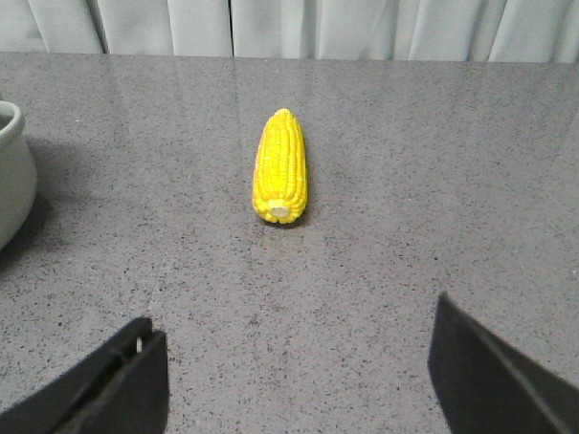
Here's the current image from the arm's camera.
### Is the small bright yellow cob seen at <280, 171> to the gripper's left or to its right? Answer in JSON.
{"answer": "left"}

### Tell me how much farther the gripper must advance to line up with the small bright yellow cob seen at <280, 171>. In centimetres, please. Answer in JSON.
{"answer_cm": 32.7}

